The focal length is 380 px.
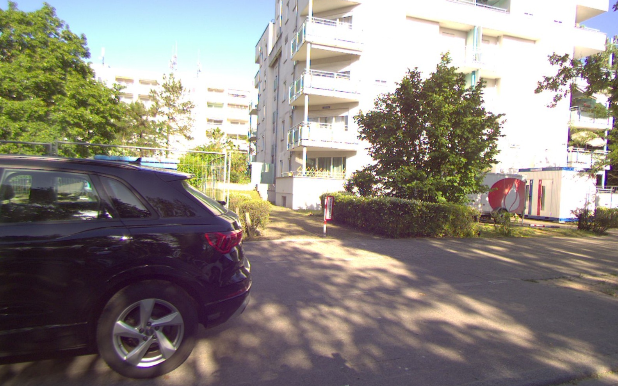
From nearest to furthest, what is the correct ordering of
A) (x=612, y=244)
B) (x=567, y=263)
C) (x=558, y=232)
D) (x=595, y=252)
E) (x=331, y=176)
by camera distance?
(x=567, y=263) < (x=595, y=252) < (x=612, y=244) < (x=558, y=232) < (x=331, y=176)

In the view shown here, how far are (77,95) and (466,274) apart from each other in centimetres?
2116

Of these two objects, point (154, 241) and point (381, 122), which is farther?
point (381, 122)

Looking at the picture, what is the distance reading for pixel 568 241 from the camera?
1094 cm

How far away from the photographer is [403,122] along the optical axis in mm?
12225

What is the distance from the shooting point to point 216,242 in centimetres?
309

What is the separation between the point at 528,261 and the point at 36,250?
27.1 ft

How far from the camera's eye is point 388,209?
10.4 m

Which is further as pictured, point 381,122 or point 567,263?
point 381,122

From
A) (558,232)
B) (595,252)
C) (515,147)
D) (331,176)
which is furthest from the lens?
(515,147)

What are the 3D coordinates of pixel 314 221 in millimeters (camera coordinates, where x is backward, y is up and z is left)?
(-13003, -942, -178)

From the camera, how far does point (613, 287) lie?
6203 mm

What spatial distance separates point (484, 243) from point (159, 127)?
40938 mm

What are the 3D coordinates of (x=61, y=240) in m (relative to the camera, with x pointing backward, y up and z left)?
(-2.49, -0.30, 1.61)

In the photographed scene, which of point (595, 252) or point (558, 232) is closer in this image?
point (595, 252)

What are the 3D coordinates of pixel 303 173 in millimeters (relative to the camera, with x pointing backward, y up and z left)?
(-20672, 990, 292)

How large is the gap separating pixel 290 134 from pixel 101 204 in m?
20.3

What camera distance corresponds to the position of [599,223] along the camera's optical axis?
14.4 m

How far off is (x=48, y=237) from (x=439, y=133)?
11.3m

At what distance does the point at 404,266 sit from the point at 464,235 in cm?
488

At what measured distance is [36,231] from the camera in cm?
252

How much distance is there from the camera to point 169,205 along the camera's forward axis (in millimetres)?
2985

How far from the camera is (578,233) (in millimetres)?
13072
